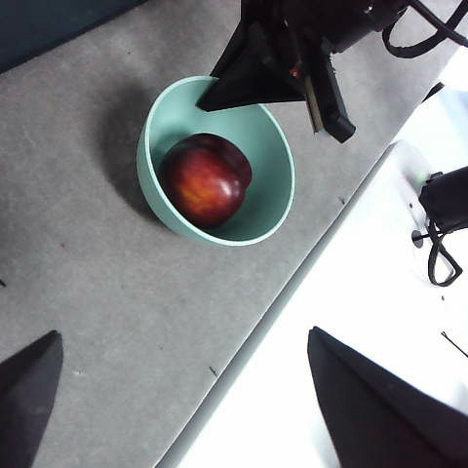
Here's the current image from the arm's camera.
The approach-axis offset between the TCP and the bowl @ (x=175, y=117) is 9.1in.
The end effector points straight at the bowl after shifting 0.4in to the left and 1.5in up.
